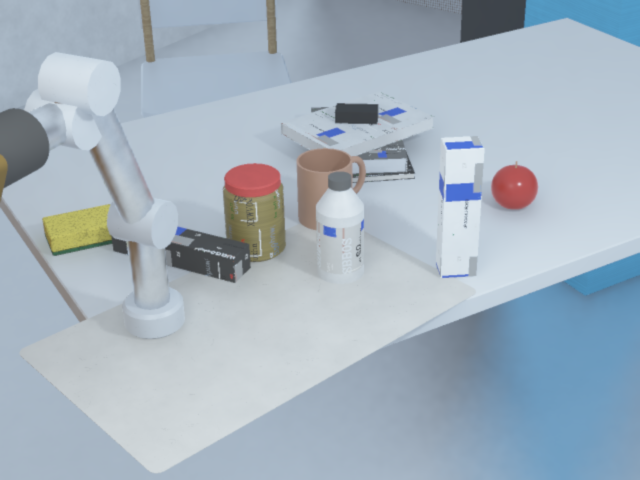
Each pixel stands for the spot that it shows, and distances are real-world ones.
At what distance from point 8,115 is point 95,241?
0.49 m

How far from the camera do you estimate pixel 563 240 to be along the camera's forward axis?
1.49 meters

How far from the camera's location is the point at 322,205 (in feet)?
4.48

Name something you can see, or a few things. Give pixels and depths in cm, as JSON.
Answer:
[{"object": "sponge", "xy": [77, 230], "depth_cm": 147.8}, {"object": "box", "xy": [459, 206], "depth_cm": 135.6}]

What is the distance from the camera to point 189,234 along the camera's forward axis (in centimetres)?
144.4

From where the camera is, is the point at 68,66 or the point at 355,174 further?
the point at 355,174

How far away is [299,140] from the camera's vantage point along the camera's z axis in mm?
1692

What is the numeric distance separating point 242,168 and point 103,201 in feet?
0.93

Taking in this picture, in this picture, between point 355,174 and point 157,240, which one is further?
point 355,174

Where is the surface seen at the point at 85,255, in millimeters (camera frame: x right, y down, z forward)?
(-323, 21, 1479)

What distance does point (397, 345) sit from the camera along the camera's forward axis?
2.79 metres

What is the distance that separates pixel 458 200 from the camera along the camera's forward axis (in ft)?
4.43

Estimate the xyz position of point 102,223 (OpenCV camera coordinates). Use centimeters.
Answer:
(-30.3, -2.3, 149.3)

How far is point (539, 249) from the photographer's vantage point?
1469 mm

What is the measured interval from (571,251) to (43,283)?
1.99 m

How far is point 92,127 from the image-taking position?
43.59 inches

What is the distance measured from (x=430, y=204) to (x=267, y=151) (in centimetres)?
31.3

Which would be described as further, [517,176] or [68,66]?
[517,176]
